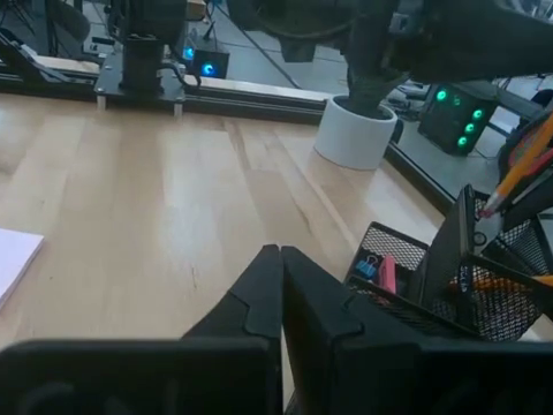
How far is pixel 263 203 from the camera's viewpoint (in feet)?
1.314

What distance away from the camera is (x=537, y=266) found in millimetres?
253

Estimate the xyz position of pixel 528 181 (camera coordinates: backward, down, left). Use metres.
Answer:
(-0.283, -0.019, -0.180)

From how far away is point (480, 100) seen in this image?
299.0cm

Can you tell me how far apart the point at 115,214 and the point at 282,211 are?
16.7cm

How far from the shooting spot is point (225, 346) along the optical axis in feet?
0.115

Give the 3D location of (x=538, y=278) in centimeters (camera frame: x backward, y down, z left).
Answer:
(-21.7, 3.9, -14.4)

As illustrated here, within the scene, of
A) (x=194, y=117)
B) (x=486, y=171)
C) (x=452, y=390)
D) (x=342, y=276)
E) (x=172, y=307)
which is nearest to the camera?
(x=452, y=390)

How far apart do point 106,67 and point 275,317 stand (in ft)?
1.980

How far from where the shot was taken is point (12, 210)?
29.9 cm

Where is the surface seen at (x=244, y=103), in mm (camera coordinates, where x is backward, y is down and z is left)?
(-599, -168, 52)

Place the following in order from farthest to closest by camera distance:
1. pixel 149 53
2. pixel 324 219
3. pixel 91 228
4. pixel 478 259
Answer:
pixel 149 53, pixel 324 219, pixel 91 228, pixel 478 259

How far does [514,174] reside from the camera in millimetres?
274

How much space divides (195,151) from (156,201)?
0.121 meters

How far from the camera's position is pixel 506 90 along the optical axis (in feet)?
10.130

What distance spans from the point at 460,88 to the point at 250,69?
1.788m

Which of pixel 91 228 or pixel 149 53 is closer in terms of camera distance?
pixel 91 228

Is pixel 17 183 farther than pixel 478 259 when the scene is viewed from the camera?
Yes

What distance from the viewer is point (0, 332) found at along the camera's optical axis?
21.2 centimetres

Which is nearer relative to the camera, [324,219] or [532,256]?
[532,256]

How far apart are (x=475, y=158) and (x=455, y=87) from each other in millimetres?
611

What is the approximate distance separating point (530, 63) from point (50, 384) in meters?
0.262

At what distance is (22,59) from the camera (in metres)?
0.461
